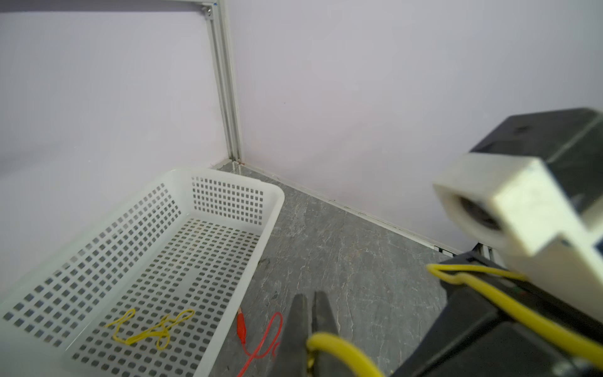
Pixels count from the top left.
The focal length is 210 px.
depth check: the surface at column 349, row 199 beyond the surface at column 57, row 198? Return a boolean. True
Is the surface at column 282, row 227 less than 700 millimetres from the camera? Return a boolean. True
Compare the depth of the surface at column 193, row 57 and the surface at column 527, row 307; which is closer to the camera? The surface at column 527, row 307
Can you tell me whether the surface at column 550, row 295 or the surface at column 242, row 100 is closer to the camera? The surface at column 550, row 295
how far is it the surface at column 193, row 57 to the surface at column 527, row 307
Give it in mm. A rough figure will do. Don't use digits. Six hundred fifty millimetres
